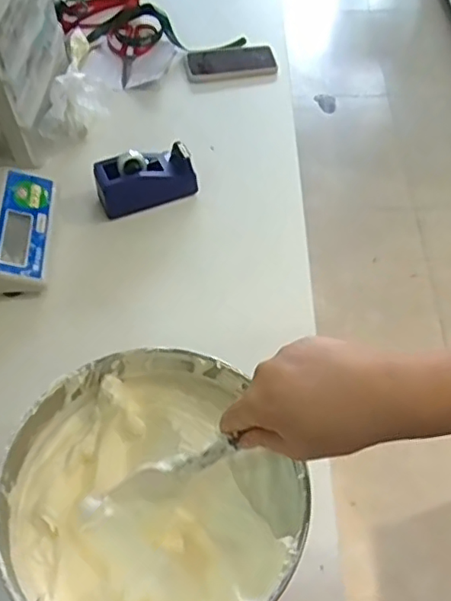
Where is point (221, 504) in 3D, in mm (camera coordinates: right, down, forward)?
(-4, 182, 500)

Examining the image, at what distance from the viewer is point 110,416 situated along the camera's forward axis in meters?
0.534

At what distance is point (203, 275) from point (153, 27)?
0.574 meters

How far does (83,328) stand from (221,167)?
378 millimetres

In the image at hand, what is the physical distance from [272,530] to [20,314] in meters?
0.500

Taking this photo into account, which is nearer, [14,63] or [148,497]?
[148,497]

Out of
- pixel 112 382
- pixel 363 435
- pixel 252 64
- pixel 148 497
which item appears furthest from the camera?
pixel 252 64

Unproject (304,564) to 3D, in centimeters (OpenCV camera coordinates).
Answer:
(8.5, 28.5, 60.3)

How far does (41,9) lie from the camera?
3.126 feet

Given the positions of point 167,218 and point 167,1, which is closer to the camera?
point 167,218

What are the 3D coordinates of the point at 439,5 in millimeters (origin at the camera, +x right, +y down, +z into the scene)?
(912, -1255, 2514)

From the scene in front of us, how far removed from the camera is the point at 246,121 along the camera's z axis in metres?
1.030

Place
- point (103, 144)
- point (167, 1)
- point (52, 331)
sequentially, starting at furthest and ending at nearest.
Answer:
point (167, 1)
point (103, 144)
point (52, 331)

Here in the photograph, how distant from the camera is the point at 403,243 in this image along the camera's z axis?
1.898 meters

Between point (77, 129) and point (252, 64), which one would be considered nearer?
point (77, 129)

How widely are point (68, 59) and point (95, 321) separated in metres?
0.565

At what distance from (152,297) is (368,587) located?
920mm

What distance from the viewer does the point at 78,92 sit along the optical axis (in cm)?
91.1

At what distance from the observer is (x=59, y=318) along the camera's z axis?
0.801 metres

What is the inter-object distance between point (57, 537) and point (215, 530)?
0.135 meters

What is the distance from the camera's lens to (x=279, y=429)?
373 mm

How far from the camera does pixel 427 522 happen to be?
4.471 feet

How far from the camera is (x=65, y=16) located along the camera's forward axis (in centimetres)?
120.3
